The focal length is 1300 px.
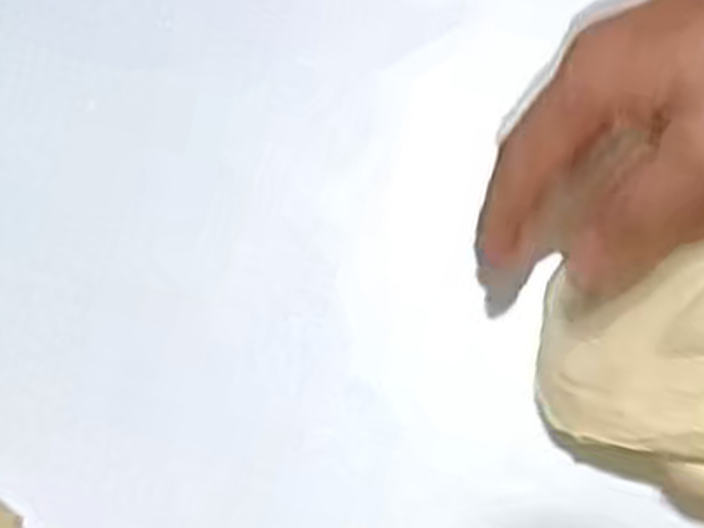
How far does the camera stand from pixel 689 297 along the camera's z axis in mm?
457

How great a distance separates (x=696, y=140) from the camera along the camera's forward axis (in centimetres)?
39.7

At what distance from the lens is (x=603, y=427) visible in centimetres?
47.6

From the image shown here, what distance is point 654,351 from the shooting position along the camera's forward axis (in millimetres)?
463

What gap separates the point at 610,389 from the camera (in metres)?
0.47

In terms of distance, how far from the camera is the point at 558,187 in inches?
17.93

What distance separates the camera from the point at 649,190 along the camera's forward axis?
0.41 m
